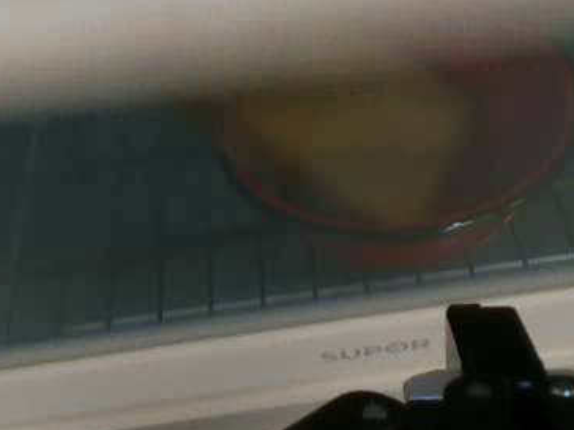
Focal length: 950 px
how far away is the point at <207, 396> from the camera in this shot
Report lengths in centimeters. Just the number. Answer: 41.0
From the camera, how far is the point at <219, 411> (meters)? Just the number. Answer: 0.404
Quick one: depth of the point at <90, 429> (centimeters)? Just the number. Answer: 40.8
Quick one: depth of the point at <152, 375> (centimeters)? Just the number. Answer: 41.4
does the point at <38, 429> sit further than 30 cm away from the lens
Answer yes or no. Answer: Yes.
